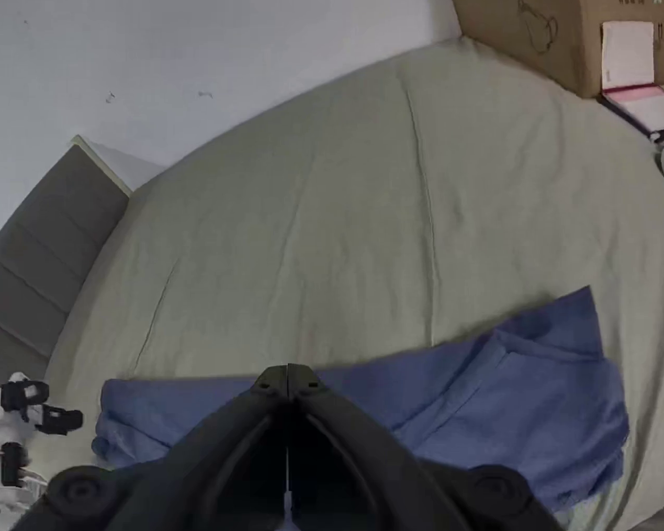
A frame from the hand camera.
How far from the camera would you say the spot at pixel <436, 452> is?
Options: 22.3cm | 12.9cm
=> 22.3cm
Find the distance between the spot at pixel <493, 139> and the spot at pixel <436, 452>.
Options: 45.0cm | 21.4cm | 65.2cm | 31.0cm
=> 45.0cm
Estimate the distance between the camera and the spot at pixel <486, 79>.
Options: 114.4cm | 25.2cm | 53.7cm | 243.6cm
=> 53.7cm
Guess how far the spot at pixel <357, 94> is from the lens.
Options: 71.8cm | 106.5cm
=> 71.8cm
If you stretched a string from the spot at pixel <357, 94> straight to the spot at pixel <206, 379>, how long would it be?
Options: 75.2cm | 157.5cm | 108.8cm
=> 75.2cm
Pick the nearer of the spot at pixel <493, 139> and the spot at pixel <295, 3>.
Options: the spot at pixel <493, 139> | the spot at pixel <295, 3>
=> the spot at pixel <493, 139>
Looking at this photo, what's the depth of the spot at pixel <206, 379>?
Options: 75.5cm | 36.3cm
=> 36.3cm
